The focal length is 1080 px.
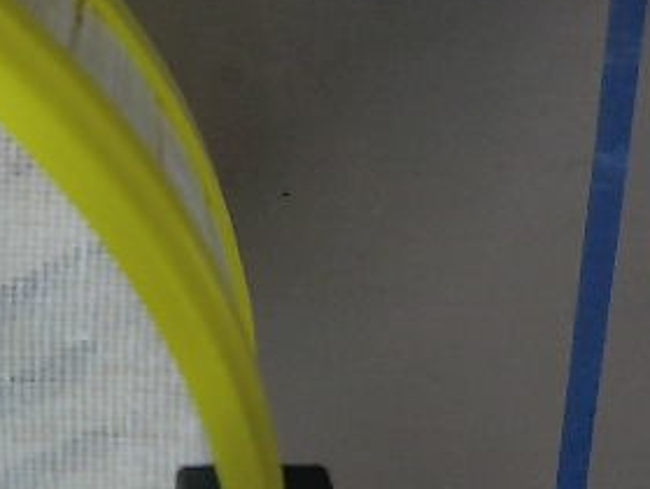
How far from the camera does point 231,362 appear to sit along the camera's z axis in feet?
0.395

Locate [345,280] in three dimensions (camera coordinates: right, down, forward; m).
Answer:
(0.006, 0.010, 0.323)

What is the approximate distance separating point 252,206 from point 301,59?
0.046m

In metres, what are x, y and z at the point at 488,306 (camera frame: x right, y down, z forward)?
(0.048, 0.018, 0.333)

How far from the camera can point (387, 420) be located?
0.348 m

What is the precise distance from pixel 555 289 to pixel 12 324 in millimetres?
217

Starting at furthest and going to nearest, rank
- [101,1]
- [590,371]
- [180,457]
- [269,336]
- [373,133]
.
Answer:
1. [590,371]
2. [269,336]
3. [373,133]
4. [180,457]
5. [101,1]

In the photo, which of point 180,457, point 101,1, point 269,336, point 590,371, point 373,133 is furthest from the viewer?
point 590,371

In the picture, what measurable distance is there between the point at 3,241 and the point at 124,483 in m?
0.042

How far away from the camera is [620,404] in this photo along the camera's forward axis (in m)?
0.357

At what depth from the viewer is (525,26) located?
0.963 feet

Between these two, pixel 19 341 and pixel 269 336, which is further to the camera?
pixel 269 336

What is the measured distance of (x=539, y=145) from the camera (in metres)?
0.311

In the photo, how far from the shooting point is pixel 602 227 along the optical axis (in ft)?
1.069

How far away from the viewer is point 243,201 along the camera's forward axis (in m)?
0.307

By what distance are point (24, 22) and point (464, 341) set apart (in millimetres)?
251

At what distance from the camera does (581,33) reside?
29.7cm

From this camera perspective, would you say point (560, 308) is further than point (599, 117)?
Yes

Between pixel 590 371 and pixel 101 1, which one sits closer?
pixel 101 1

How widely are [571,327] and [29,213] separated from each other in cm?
23.2

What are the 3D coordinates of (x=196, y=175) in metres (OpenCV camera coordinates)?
(-0.016, -0.009, 0.137)

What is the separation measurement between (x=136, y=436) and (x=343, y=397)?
0.621 ft

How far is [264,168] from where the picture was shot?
0.992 ft
